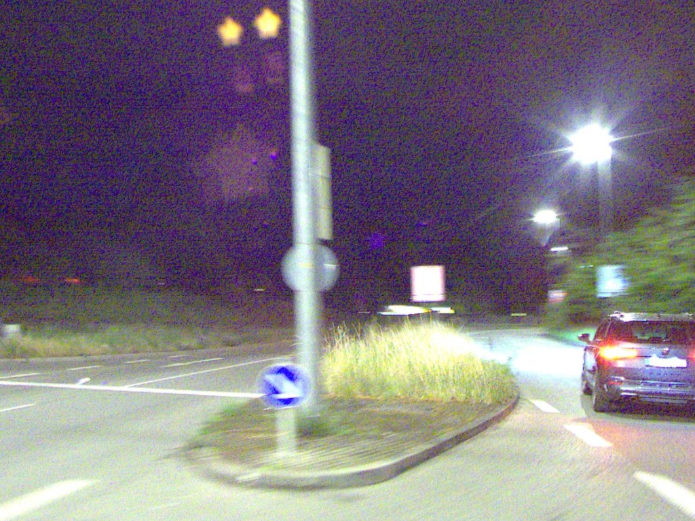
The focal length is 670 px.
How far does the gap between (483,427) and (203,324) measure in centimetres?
2631

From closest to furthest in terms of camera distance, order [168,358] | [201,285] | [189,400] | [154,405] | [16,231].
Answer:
[154,405]
[189,400]
[168,358]
[16,231]
[201,285]

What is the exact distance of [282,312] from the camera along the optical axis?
51884 millimetres

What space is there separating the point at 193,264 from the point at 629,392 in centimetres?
4038

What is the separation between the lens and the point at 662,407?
11377 mm

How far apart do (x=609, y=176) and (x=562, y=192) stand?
920 centimetres

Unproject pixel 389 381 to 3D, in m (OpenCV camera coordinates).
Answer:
(0.67, 2.00, 11.57)

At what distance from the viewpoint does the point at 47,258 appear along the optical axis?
3235 centimetres

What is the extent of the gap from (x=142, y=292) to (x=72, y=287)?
417cm

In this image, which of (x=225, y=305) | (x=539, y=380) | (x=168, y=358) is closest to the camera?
(x=539, y=380)

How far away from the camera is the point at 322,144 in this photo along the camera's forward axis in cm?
827

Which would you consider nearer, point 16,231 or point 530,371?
point 530,371

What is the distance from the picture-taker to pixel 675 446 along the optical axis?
8097 millimetres

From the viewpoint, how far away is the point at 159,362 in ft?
58.9

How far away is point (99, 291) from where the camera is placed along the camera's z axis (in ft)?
107

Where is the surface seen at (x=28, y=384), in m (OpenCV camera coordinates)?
(-6.11, 2.27, 12.00)

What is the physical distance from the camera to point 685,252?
28.9m

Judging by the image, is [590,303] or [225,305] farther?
[225,305]

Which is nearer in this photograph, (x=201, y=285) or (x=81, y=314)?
(x=81, y=314)

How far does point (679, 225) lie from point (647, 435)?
2635 centimetres

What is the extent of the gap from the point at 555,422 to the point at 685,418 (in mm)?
2139

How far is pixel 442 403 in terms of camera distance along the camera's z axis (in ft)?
33.2

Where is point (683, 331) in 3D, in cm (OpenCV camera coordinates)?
(473, 99, 1029)
